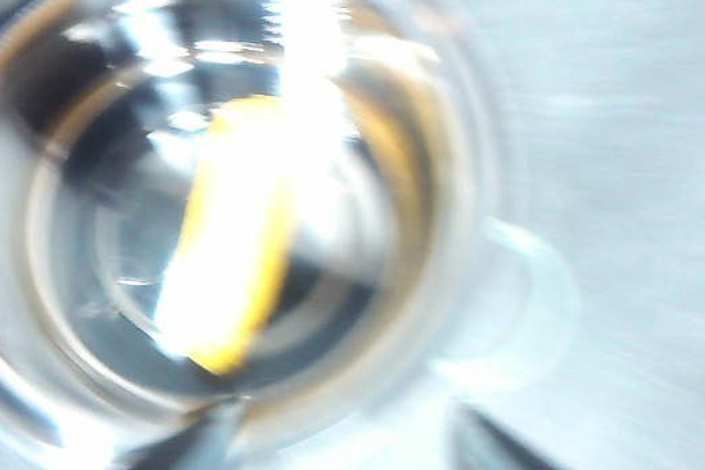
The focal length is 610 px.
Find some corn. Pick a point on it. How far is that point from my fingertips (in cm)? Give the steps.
Where the fingertips would meet: at (350, 412), depth ≈ 13.4 cm
Corn: at (226, 264), depth ≈ 30.2 cm
Ahead = object depth - fingertip depth = 30.2 - 13.4 = 16.8 cm
Right of the fingertips ≈ -6.2 cm
Down from the fingertips ≈ -4.1 cm
Straight-line distance = sqrt(ahead^2 + right^2 + down^2) = sqrt(16.8^2 + (-6.2)^2 + (-4.1)^2) = 18.4 cm
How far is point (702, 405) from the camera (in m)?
0.384
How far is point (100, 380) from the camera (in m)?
0.293
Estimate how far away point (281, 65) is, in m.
0.302
